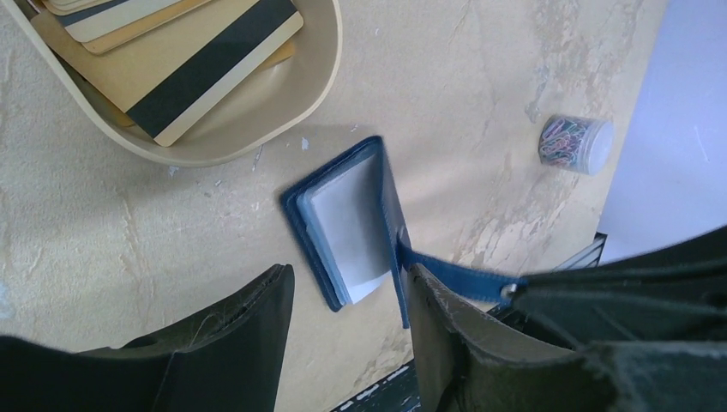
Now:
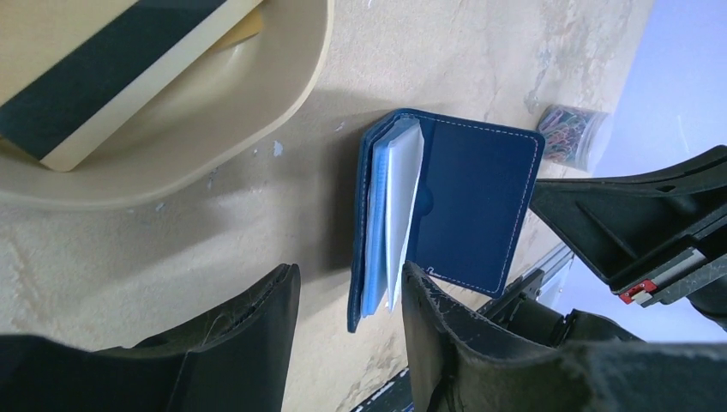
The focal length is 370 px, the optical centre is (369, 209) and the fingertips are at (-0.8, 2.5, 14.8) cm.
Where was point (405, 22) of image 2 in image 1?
[407, 45]
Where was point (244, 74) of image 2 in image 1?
[281, 84]
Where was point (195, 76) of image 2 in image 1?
[246, 87]
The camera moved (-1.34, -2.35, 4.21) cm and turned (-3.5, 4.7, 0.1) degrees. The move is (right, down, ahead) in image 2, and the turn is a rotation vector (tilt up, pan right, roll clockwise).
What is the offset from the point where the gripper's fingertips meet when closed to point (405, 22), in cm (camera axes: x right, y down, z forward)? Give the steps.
In image 1: (407, 45)
Lens distortion: small
With the camera's turn undone = (407, 45) rotated by (3.5, -4.7, -0.1) degrees = (377, 18)
Disparity in x = 377 - 405 = -28 px
Pixels from centre = 377 - 369 = 8 px
Depth = (focal length × move right - pixels from centre × move ahead) / disparity = (370 × (-1.34) - 8 × 4.21) / (-28) = (-495.8 - 33.68) / (-28) = -529.48 / (-28) = 18.9 cm
Right of the camera = (x - centre x) × depth / focal length = (405 - 369) × 18.9 / 370 = 1.8 cm
Down from the camera = (y - centre y) × depth / focal length = (22 - 209) × 18.9 / 370 = -9.6 cm
From the fingertips = (right, down, depth) - fingertips = (1.8, -9.6, 18.9) - (-0.8, 2.5, 14.8) = (2.6, -12.1, 4.1) cm
Would closing now pinch that exact spot? no
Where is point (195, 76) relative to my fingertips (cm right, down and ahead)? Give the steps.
In image 1: (246, 87)
Lens distortion: small
With the camera's turn undone = (246, 87) rotated by (3.5, -4.7, -0.1) degrees = (208, 57)
Disparity in y = 57 - 76 = -19 px
Pixels from centre = 57 - 209 = -152 px
Depth = (focal length × move down - pixels from centre × move ahead) / disparity = (370 × (-2.35) - (-152) × 4.21) / (-19) = (-869.5 - (-639.92)) / (-19) = -229.58 / (-19) = 12.1 cm
Right of the camera = (x - centre x) × depth / focal length = (195 - 369) × 12.1 / 370 = -5.7 cm
Down from the camera = (y - centre y) × depth / focal length = (76 - 209) × 12.1 / 370 = -4.3 cm
From the fingertips = (right, down, depth) - fingertips = (-5.7, -4.3, 12.1) - (-0.8, 2.5, 14.8) = (-4.9, -6.8, -2.7) cm
Would closing now pinch that exact spot? no
